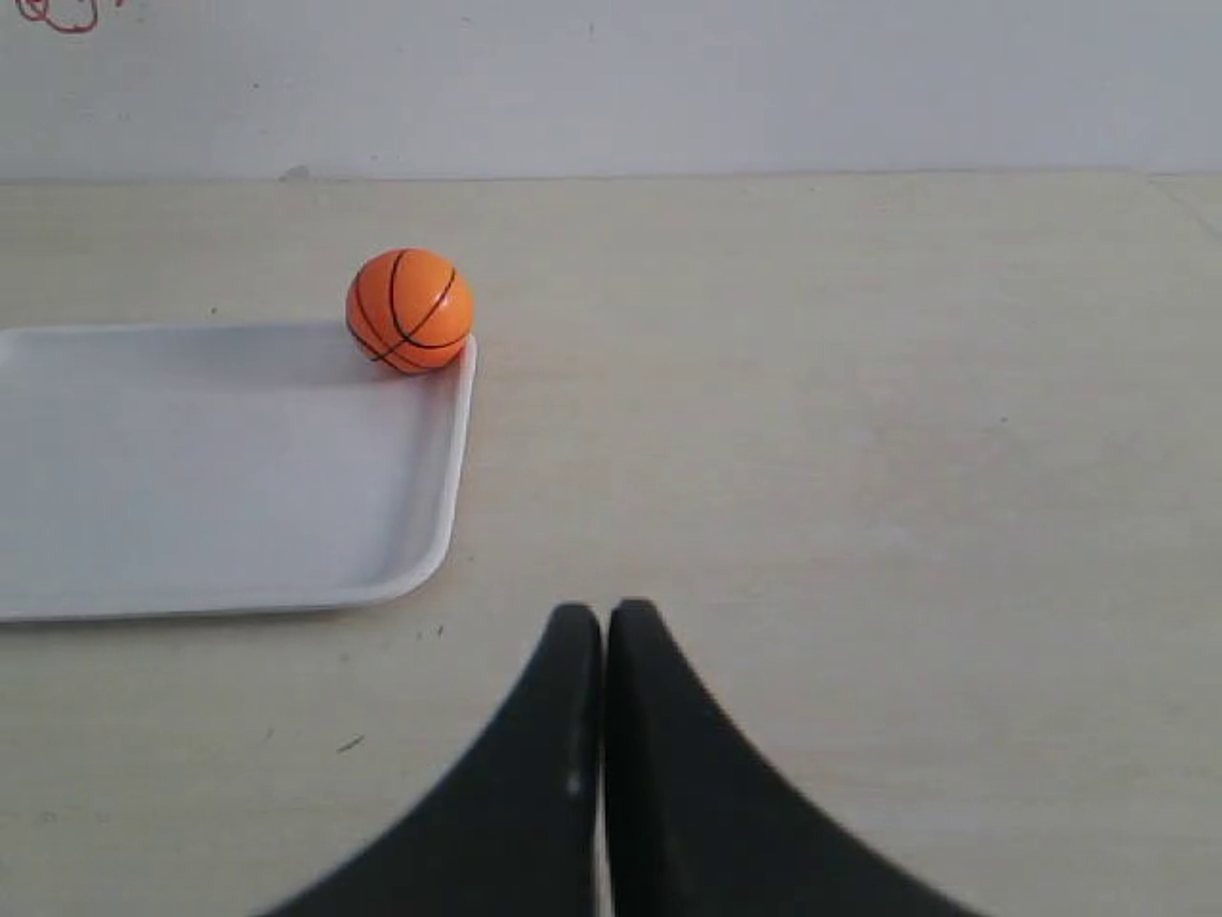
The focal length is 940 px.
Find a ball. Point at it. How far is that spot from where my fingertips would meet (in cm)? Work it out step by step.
Where the fingertips would meet: at (604, 670), depth ~ 12.0 cm
Ball: at (411, 312), depth ~ 42.5 cm
Ahead = object depth - fingertip depth = 42.5 - 12.0 = 30.5 cm
Right of the fingertips ~ -8.8 cm
Down from the fingertips ~ -8.0 cm
Straight-line distance = sqrt(ahead**2 + right**2 + down**2) = sqrt(30.5**2 + (-8.8)**2 + (-8.0)**2) = 32.7 cm
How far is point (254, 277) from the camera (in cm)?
55.2
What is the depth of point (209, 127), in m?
0.639
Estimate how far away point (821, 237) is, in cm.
57.1
